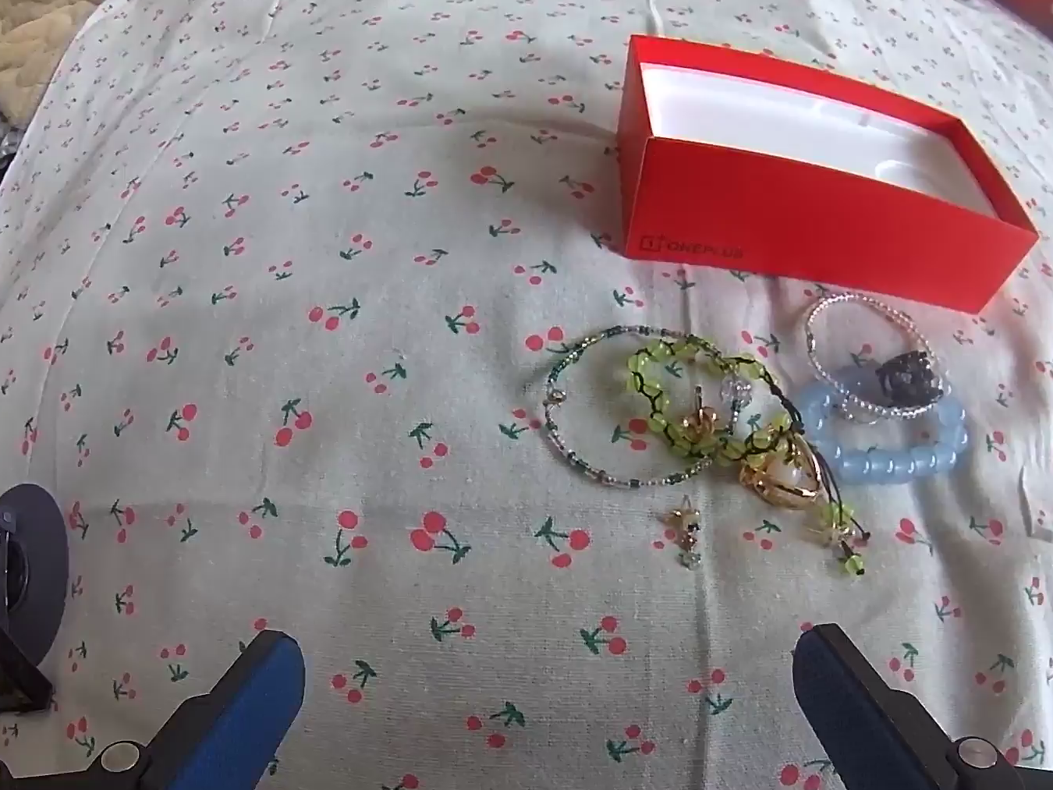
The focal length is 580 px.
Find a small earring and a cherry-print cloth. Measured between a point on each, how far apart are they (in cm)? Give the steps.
Small earring: pixel (687, 517), depth ≈ 16.8 cm
Cherry-print cloth: pixel (284, 263), depth ≈ 20.6 cm
Difference in the image plane ≈ 17.7 cm
Depth difference = 20.6 − 16.8 = 3.8 cm
Straight-line distance = √(difference in the image plane² + depth difference²) = √(17.7² + 3.8²) = 18.1 cm
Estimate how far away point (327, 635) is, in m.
0.15
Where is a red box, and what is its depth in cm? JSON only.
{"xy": [756, 168], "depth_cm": 16.9}
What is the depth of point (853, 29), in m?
0.31
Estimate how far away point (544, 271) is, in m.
0.20
